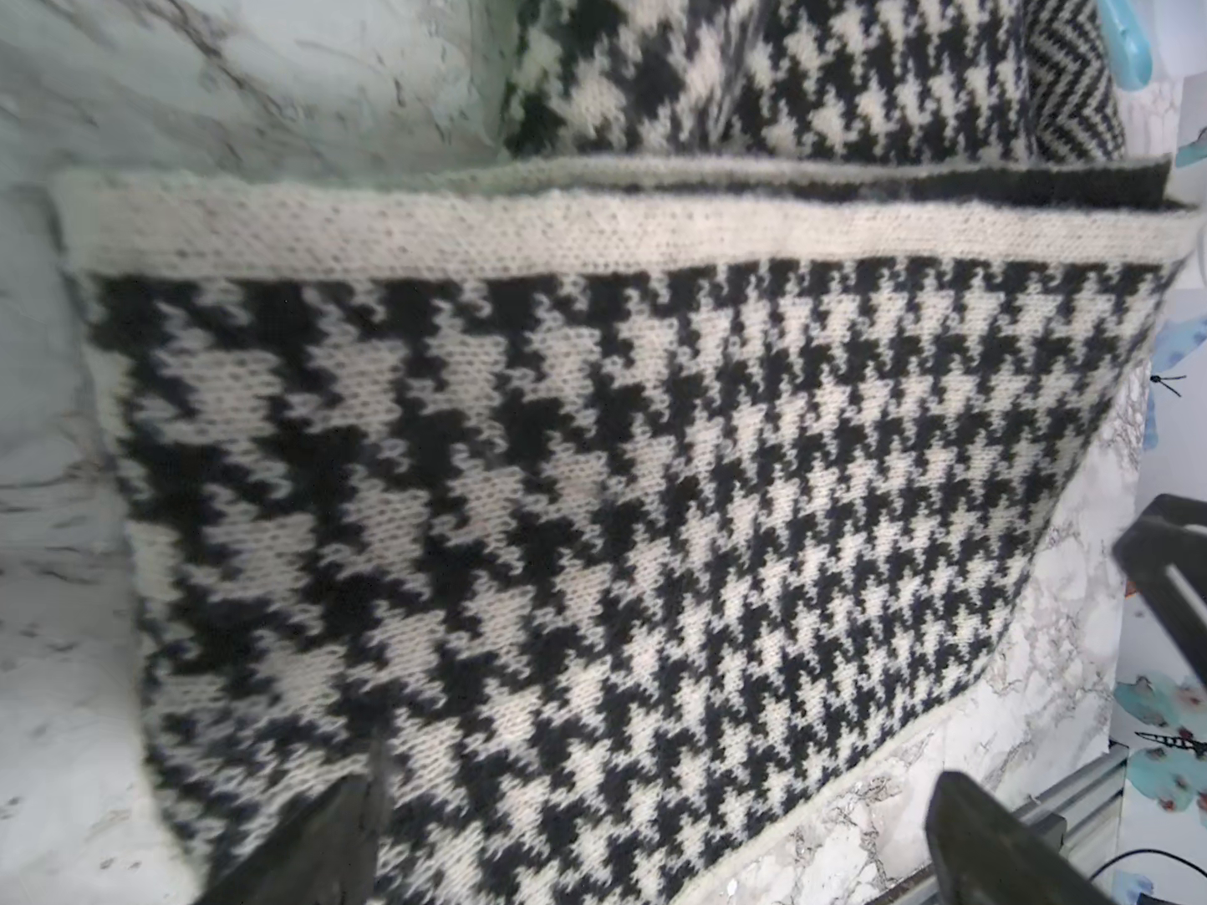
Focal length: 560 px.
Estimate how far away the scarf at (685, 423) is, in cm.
15.4
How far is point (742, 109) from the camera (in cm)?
17.5
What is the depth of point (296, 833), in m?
0.08
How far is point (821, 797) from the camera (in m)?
0.24
